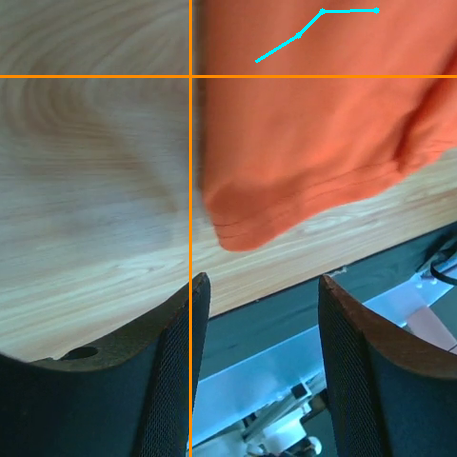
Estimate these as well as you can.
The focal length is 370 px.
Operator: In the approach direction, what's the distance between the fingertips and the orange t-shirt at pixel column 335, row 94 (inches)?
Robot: Approx. 1.4 inches.
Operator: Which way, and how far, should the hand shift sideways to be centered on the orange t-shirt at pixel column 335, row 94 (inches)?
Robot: Just about 1.0 inches to the right.
